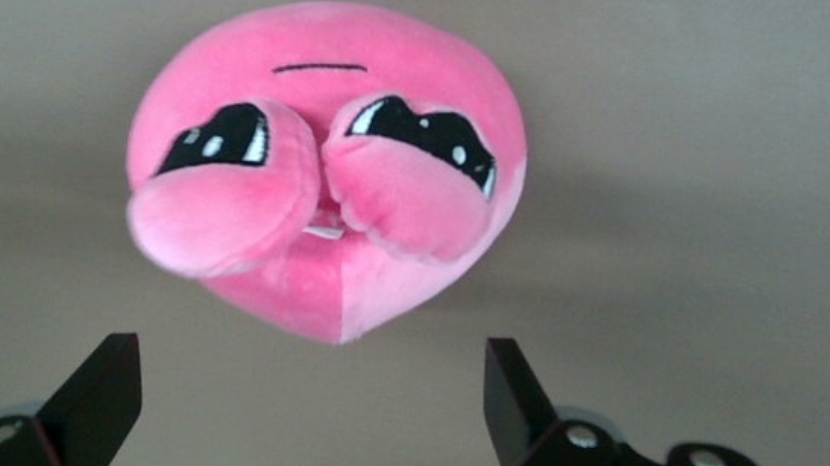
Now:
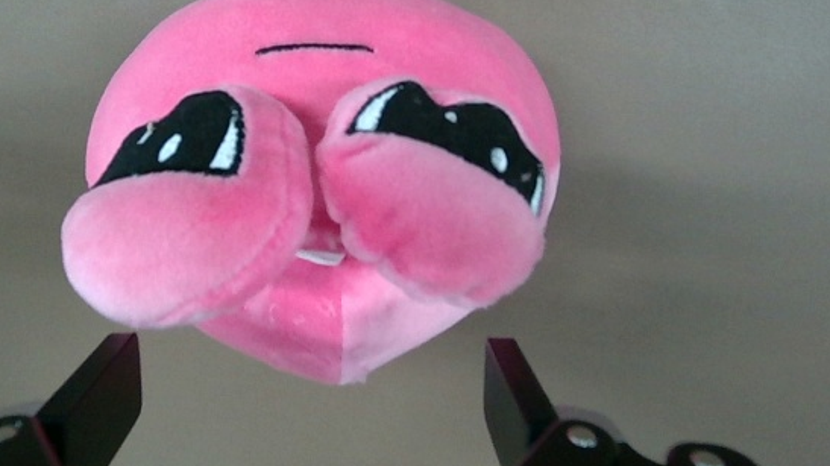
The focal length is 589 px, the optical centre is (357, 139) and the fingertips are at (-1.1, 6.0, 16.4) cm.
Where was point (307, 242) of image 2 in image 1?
[315, 217]
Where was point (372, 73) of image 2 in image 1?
[365, 88]
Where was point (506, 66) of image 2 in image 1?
[477, 80]
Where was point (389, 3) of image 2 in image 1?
[380, 30]
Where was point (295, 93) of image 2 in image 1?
[305, 104]
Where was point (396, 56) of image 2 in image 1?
[385, 74]
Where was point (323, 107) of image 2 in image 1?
[327, 115]
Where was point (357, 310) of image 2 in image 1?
[354, 275]
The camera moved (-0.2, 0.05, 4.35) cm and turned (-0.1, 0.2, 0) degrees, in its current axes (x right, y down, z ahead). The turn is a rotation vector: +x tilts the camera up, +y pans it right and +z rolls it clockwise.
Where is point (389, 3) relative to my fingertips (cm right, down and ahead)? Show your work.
In image 1: (380, 30)
Lens distortion: small
Without the rotation = (380, 30) rotated by (0.1, -0.2, 0) degrees = (378, 29)
Disparity in y = 29 - 3 = 26 px
Pixels from centre = 29 - 139 = -110 px
Depth = (focal length * move down - pixels from centre * move ahead) / disparity = (589 * 0.05 - (-110) * 4.35) / 26 = (29.45 - (-478.5)) / 26 = 507.95 / 26 = 19.5 cm
Right of the camera = (x - centre x) * depth / focal length = (389 - 357) * 19.5 / 589 = 1.1 cm
Down from the camera = (y - centre y) * depth / focal length = (3 - 139) * 19.5 / 589 = -4.5 cm
From the fingertips = (right, down, depth) - fingertips = (1.1, -4.5, 19.5) - (-1.1, 6.0, 16.4) = (2.2, -10.5, 3.1) cm
If I closed now, would that point be between the fingertips? no
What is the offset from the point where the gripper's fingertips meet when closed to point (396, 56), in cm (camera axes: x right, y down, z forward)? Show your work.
In image 1: (385, 74)
Lens distortion: small
Without the rotation = (385, 74) rotated by (0.1, -0.2, 0) degrees = (383, 73)
Disparity in y = 73 - 56 = 17 px
Pixels from centre = 73 - 139 = -66 px
Depth = (focal length * move down - pixels from centre * move ahead) / disparity = (589 * 0.05 - (-66) * 4.35) / 17 = (29.45 - (-287.1)) / 17 = 316.55 / 17 = 18.6 cm
Right of the camera = (x - centre x) * depth / focal length = (396 - 357) * 18.6 / 589 = 1.2 cm
Down from the camera = (y - centre y) * depth / focal length = (56 - 139) * 18.6 / 589 = -2.6 cm
From the fingertips = (right, down, depth) - fingertips = (1.2, -2.6, 18.6) - (-1.1, 6.0, 16.4) = (2.3, -8.6, 2.2) cm
If I closed now, would that point be between the fingertips? no
